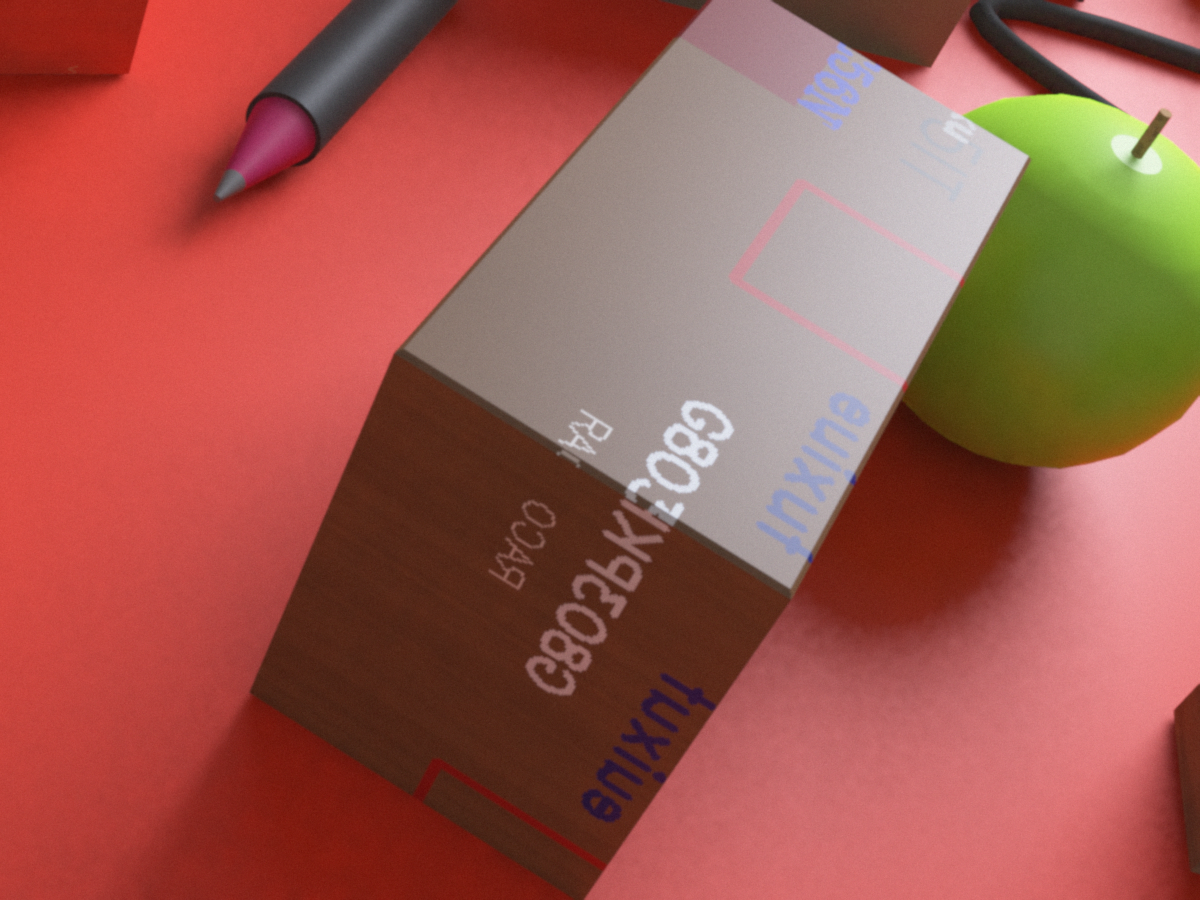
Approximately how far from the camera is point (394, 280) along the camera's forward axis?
40.1 cm

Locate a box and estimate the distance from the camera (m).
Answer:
(632, 435), 0.281 m

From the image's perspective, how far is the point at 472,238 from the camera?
41.7 centimetres

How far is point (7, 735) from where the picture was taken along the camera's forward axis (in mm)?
309

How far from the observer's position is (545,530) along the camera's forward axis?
283 mm

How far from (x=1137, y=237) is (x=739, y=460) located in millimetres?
132

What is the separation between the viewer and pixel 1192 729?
15.34 inches

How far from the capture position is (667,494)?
27.6 centimetres

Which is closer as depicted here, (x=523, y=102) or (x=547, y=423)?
(x=547, y=423)

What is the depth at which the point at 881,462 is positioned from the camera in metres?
0.417

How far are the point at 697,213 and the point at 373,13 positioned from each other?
0.441 ft

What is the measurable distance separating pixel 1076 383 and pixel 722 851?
0.110 metres

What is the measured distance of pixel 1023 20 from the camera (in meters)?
0.548

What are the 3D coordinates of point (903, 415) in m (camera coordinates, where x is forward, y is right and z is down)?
(0.429, 0.060, -0.007)

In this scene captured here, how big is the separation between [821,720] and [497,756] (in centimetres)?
7.6

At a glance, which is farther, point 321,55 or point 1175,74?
point 1175,74

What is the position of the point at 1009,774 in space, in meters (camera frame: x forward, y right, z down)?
(0.375, 0.071, 0.056)
